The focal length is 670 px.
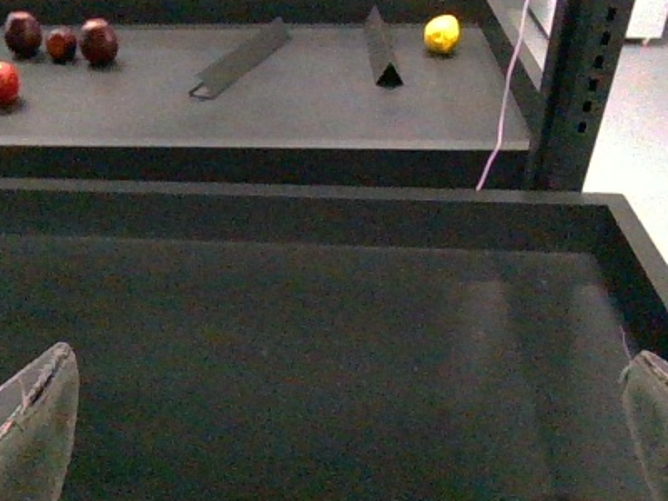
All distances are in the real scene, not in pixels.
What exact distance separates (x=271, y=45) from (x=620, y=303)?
914 millimetres

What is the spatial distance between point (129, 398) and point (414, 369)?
27.4 centimetres

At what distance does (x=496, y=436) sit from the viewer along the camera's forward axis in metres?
0.594

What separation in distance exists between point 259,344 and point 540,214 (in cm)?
36.4

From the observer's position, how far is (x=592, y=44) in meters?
0.693

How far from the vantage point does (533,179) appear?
0.833 metres

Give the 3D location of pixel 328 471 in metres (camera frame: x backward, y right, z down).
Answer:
(-0.559, -0.005, 0.183)

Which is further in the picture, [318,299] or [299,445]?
[318,299]

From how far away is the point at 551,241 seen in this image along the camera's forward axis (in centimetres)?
81.1

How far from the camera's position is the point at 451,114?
1.106 metres

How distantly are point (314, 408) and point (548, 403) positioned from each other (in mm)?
216

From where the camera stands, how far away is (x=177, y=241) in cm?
83.1

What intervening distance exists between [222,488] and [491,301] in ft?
1.186

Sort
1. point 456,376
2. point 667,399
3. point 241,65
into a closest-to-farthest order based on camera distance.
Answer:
point 667,399 < point 456,376 < point 241,65

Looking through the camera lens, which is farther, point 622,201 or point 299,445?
point 622,201

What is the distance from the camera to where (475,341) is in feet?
2.280

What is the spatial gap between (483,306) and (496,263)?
0.086 meters

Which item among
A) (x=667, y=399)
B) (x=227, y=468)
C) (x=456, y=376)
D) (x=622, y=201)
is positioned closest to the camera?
(x=667, y=399)

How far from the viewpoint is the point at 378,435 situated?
0.593 metres

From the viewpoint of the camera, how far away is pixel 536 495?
54.3 cm

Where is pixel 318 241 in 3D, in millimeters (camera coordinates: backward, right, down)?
(-826, -20, -12)

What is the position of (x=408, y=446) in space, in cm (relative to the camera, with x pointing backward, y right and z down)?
(-58.3, 6.3, 16.8)

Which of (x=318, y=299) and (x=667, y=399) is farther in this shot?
(x=318, y=299)
